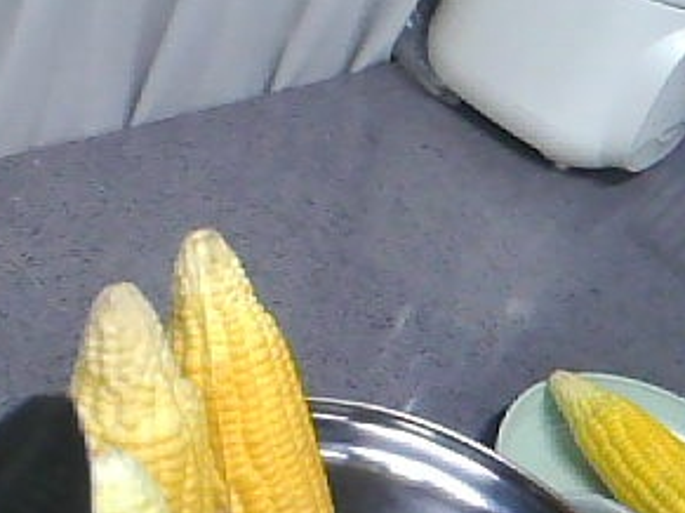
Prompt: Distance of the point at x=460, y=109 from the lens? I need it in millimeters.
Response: 914mm.

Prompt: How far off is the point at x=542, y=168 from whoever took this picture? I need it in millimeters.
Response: 886mm.

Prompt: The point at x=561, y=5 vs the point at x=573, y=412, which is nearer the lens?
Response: The point at x=573, y=412.

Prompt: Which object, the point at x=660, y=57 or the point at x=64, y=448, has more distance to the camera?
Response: The point at x=660, y=57.

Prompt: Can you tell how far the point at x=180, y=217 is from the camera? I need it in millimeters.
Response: 693mm.

